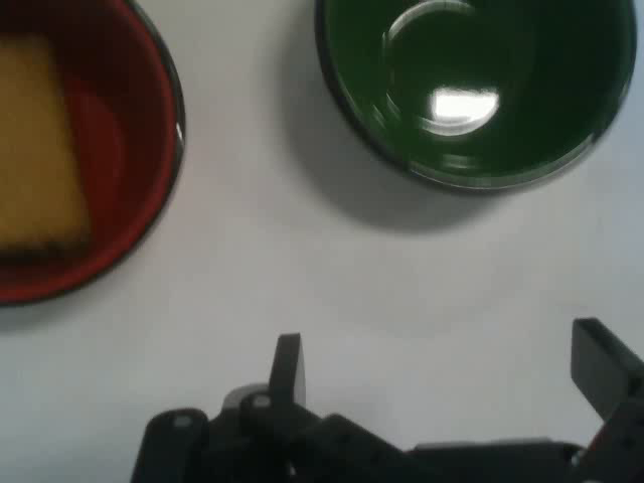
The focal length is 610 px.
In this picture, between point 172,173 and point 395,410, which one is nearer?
point 172,173

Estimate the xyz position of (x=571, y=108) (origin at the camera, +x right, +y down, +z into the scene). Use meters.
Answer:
(0.129, -0.069, 0.320)

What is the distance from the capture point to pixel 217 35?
1.099 ft

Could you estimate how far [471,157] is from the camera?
33.0 cm

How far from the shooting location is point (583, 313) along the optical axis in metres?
0.354

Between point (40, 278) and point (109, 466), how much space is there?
0.114 metres

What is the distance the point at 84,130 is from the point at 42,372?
0.128m

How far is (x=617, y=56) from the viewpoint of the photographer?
12.08 inches

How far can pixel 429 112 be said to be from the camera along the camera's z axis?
0.342 metres

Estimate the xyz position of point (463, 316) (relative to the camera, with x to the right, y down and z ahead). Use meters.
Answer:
(0.080, 0.043, 0.345)

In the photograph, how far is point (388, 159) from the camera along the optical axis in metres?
0.292

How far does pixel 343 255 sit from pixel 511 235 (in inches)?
3.86

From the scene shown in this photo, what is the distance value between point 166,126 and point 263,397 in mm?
176

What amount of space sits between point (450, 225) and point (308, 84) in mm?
113

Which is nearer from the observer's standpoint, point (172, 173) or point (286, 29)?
point (172, 173)

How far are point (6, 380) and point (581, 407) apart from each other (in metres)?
0.313

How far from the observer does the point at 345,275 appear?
1.109 feet

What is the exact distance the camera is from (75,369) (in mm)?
319

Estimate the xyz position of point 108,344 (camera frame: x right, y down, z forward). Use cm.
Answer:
(-11.2, 5.5, 32.1)

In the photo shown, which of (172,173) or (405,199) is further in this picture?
(405,199)

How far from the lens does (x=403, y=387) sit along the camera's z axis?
0.339 metres
